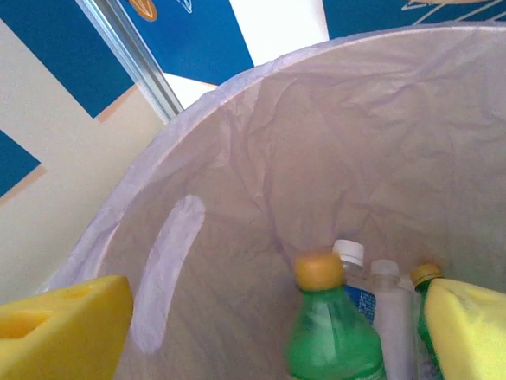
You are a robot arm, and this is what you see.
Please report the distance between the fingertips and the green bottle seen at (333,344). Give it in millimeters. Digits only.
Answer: 120
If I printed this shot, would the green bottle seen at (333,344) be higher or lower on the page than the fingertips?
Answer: lower
